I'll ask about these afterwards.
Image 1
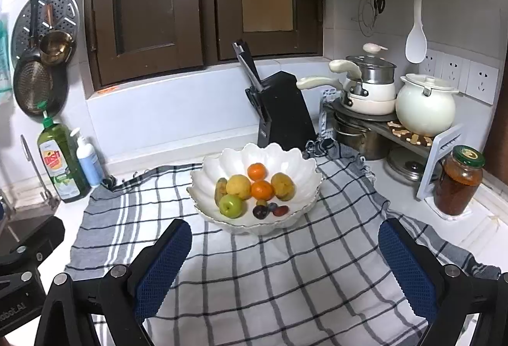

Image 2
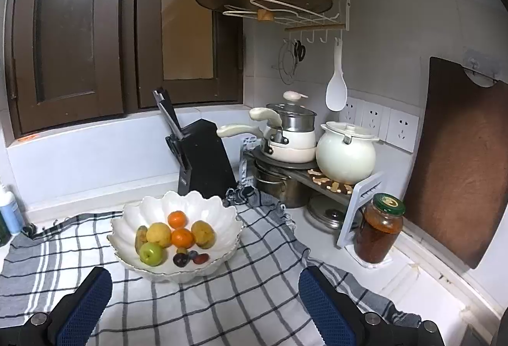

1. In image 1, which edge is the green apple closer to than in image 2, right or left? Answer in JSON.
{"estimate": "right"}
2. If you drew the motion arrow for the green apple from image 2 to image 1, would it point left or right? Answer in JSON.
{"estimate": "right"}
